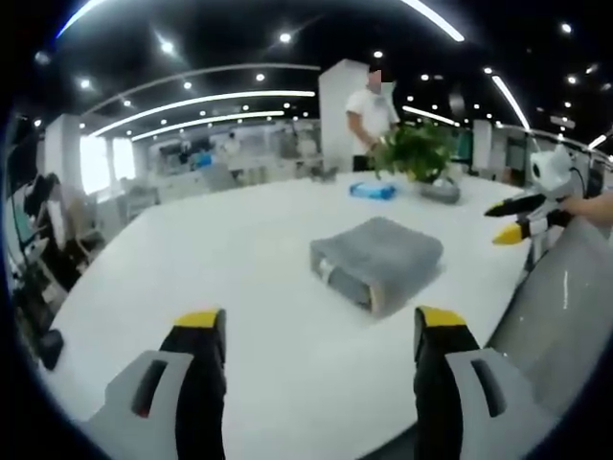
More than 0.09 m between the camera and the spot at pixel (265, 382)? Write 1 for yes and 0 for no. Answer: 1
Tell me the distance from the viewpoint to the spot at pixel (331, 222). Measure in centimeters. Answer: About 54.0 cm.
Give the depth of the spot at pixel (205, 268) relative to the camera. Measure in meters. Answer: 0.347 m, roughly.
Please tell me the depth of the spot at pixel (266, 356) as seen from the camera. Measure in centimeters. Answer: Close to 18.5 cm.
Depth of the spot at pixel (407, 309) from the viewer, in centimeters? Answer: It's about 23.9 cm away.
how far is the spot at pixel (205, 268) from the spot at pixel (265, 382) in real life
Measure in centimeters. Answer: Around 26.3 cm, point to point.
